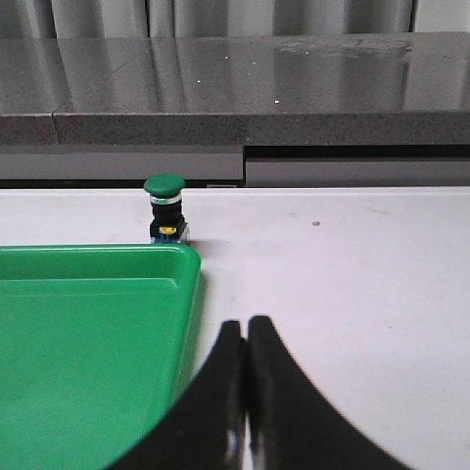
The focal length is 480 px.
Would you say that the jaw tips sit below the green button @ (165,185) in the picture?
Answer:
Yes.
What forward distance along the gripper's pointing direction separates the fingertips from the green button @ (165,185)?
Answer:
32 cm.
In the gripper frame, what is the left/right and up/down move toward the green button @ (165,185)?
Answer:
7 cm to the left; 5 cm down.
